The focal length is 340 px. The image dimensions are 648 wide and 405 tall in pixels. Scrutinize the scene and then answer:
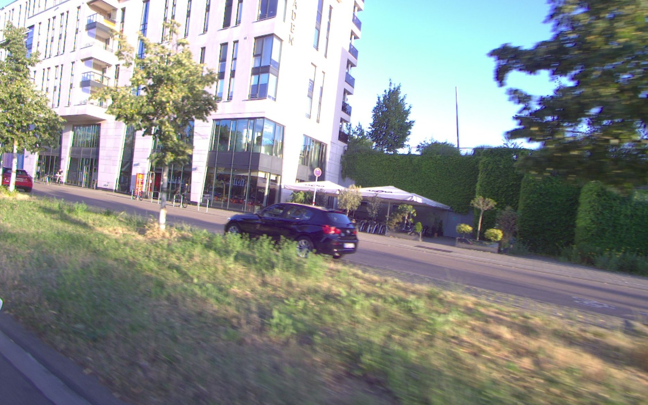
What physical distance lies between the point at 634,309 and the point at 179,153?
11540 mm

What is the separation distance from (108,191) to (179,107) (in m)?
32.0

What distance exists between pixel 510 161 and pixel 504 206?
10.5ft

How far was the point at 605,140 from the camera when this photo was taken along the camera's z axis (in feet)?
13.9

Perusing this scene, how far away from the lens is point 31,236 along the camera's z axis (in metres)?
6.35

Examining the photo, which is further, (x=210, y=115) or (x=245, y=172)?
(x=245, y=172)

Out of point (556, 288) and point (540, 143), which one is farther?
point (556, 288)

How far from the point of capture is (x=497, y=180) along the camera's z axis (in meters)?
25.2

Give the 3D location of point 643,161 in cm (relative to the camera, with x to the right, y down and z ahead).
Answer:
(370, -45, 399)

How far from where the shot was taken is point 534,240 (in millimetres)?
21220

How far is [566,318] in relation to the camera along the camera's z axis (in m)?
5.90

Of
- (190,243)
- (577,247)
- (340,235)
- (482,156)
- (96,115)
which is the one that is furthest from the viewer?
(96,115)

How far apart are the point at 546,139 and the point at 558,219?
65.5ft

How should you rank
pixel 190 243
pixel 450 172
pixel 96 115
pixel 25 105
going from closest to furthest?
pixel 190 243 → pixel 25 105 → pixel 450 172 → pixel 96 115

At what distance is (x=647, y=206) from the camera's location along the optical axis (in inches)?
646

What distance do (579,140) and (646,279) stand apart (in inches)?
543

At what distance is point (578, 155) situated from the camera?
437 cm

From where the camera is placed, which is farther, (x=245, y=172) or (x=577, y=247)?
(x=245, y=172)

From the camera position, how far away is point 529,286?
9.42 m

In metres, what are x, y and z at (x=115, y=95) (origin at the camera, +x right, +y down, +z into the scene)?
(-5.01, -2.47, 8.29)

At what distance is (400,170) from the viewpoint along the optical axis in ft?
103

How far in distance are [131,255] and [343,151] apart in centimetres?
3003

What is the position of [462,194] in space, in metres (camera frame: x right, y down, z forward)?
(11.60, -0.62, 28.66)
